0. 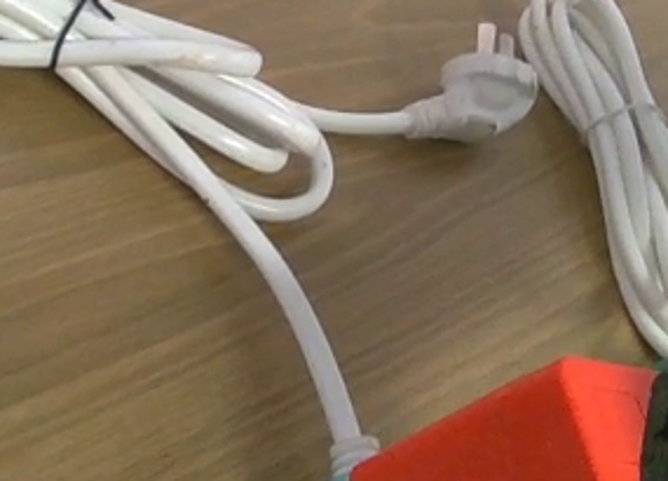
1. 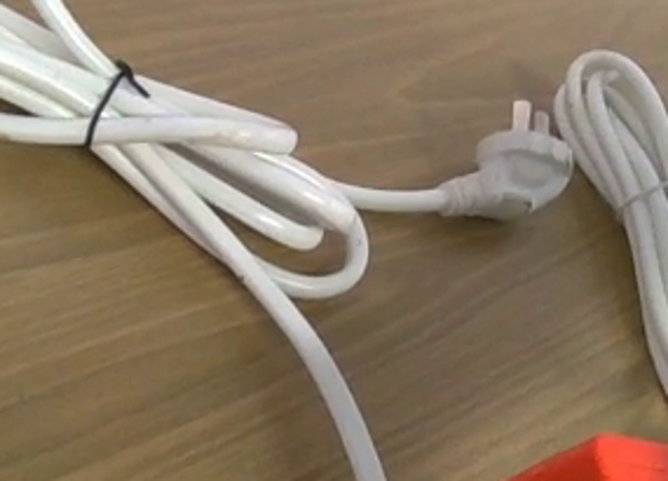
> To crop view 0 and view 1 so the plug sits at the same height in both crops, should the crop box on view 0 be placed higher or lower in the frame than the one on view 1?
Higher.
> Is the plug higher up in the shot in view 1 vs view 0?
No.
